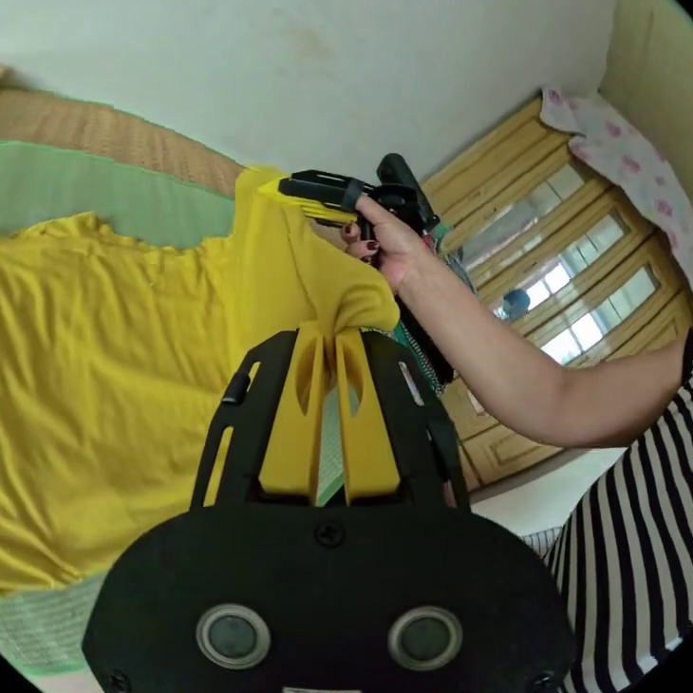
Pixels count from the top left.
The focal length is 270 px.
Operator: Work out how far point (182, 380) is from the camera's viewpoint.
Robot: roughly 25.5 centimeters
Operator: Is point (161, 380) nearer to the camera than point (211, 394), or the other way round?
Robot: point (161, 380)
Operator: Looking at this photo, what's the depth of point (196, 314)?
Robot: roughly 30.5 centimeters
